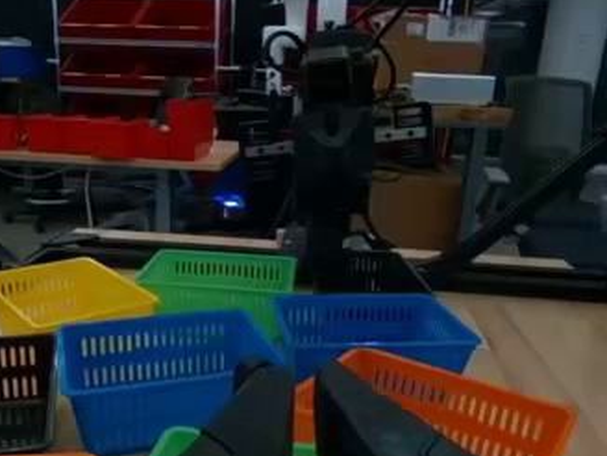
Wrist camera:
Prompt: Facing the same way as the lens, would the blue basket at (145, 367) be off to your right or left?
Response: left

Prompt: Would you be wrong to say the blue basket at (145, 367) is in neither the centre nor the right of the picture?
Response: no

